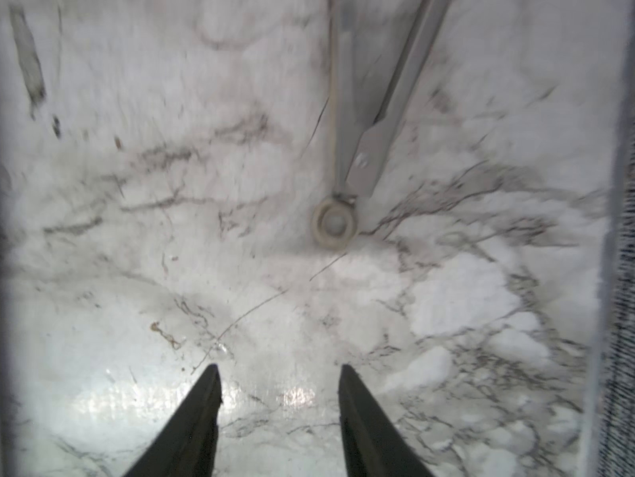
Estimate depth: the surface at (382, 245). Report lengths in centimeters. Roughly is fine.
14 centimeters
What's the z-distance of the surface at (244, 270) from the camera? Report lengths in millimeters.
136 millimeters
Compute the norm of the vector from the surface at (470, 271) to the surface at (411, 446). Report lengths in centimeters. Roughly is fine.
11 centimeters
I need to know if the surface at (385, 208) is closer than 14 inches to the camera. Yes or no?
Yes
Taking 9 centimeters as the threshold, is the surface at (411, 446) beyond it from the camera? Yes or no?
No
